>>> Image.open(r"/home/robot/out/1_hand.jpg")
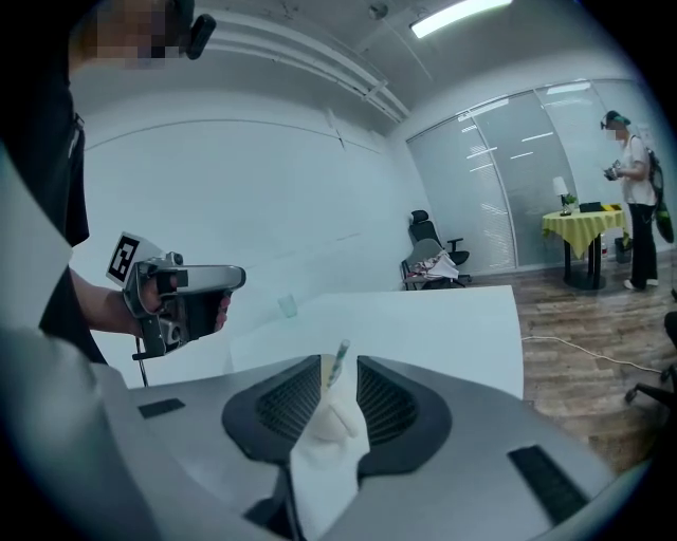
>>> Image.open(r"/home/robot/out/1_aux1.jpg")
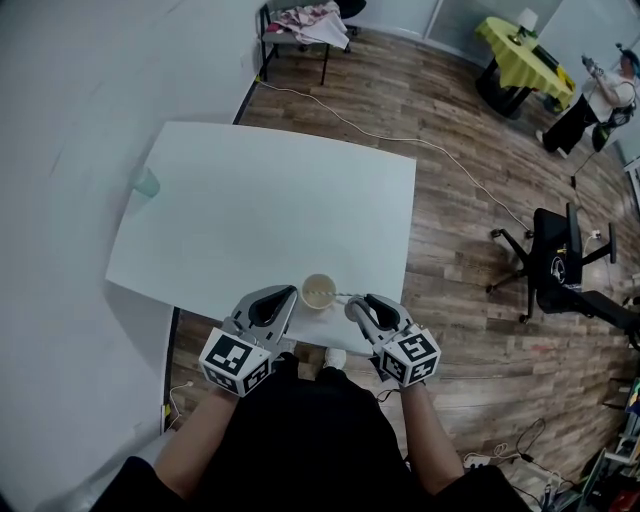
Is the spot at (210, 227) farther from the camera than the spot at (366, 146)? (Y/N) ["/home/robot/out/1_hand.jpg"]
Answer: N
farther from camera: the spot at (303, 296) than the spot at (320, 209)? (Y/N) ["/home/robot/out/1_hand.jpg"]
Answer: N
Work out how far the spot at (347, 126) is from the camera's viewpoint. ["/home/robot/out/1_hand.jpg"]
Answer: 1.49 m
